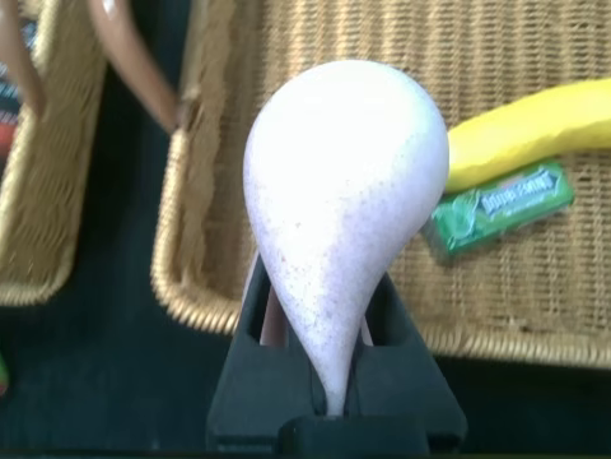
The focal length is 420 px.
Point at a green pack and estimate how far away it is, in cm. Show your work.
Pixel: (500, 203)
Edge pixels: (425, 235), (567, 178)
Apparent size = sqrt((567 - 425)^2 + (235 - 178)^2) = 153 px
Real size: about 8.4 cm
Depth = focal length * real size / apparent size = 420 * 8.4 / 153 = 23.1 cm
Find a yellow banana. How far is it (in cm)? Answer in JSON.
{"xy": [564, 121], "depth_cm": 22.2}
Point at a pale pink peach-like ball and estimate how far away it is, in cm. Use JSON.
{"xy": [340, 191], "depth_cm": 7.7}
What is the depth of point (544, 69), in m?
0.265
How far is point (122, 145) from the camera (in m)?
0.262
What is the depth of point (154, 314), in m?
0.244
